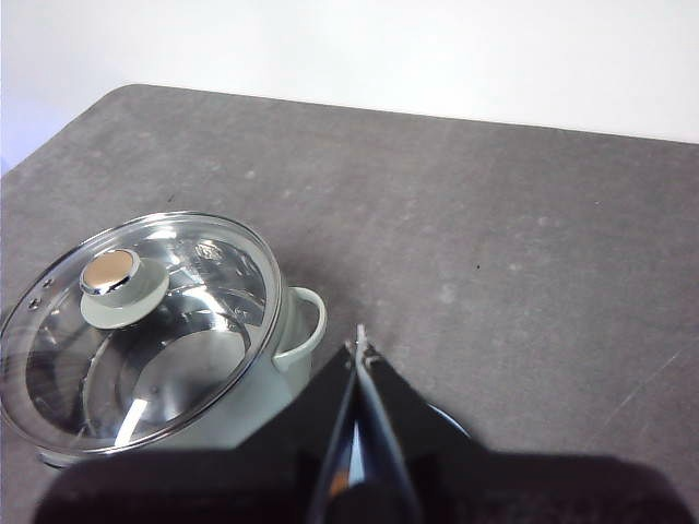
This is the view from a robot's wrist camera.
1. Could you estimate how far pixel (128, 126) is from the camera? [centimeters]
I'd estimate 88.4 cm.
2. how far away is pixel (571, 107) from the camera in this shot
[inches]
The depth is 27.5 in.
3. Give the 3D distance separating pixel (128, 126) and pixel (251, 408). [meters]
My estimate is 0.693 m.
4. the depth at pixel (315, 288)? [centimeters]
Depth: 58.2 cm.
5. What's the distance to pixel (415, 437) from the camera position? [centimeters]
8.3 cm.
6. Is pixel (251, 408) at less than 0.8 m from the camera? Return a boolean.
true
